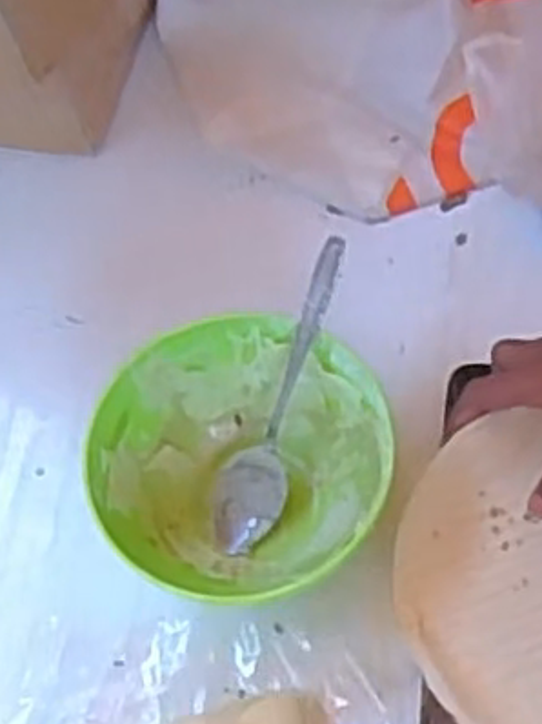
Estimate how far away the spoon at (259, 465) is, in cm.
61.4
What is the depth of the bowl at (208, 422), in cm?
60.7
